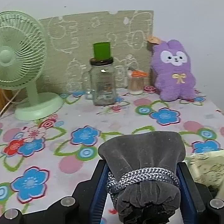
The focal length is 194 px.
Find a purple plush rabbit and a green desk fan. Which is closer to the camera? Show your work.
Purple plush rabbit: pixel (173, 72), depth ≈ 60.2 cm
Green desk fan: pixel (12, 56), depth ≈ 38.7 cm
Compare the depths: 38.7 < 60.2
Closer: green desk fan
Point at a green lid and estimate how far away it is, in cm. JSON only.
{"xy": [102, 51], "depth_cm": 52.9}
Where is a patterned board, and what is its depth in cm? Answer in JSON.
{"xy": [101, 34], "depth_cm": 62.5}
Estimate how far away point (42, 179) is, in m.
0.33
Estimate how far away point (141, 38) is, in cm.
65.6
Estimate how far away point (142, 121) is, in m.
0.52
